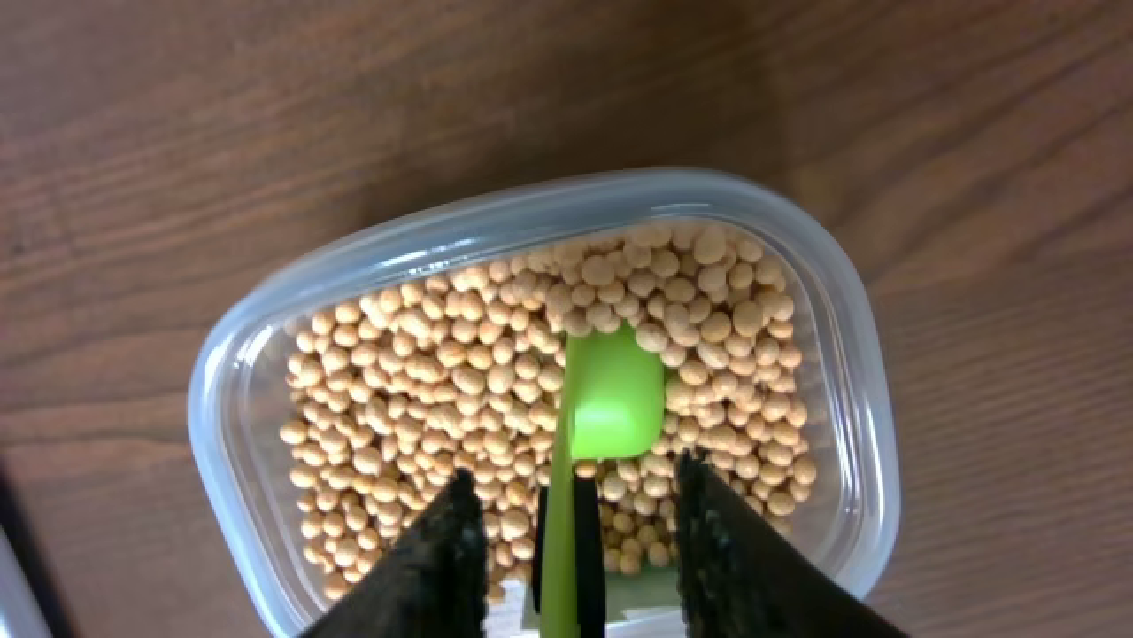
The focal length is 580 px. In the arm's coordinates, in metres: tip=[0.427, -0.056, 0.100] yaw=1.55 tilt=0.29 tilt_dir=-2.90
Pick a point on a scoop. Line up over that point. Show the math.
Scoop: pixel (611, 413)
Going straight down, the gripper lands at: (576, 434)
Error right in the picture ≈ 0.008 m
Error up in the picture ≈ 0.005 m
Picture right, in the arm's axes = (cos(yaw), sin(yaw)) = (cos(1.55), sin(1.55)) = (0.021, 1.000)
Picture up, in the arm's axes = (-sin(yaw), cos(yaw)) = (-1.000, 0.021)
Move = error right × picture right + error up × picture up = 0.008 × (0.021, 1.000) + 0.005 × (-1.000, 0.021) = (-0.005, 0.008) m
New position = tip + move = (0.427, -0.056) + (-0.005, 0.008) = (0.422, -0.048) m
Length of the move = √((-0.005)² + 0.008²) = 0.009 m
Lined up before the move (within 0.02 m)? 0.009 < 0.02, so yes
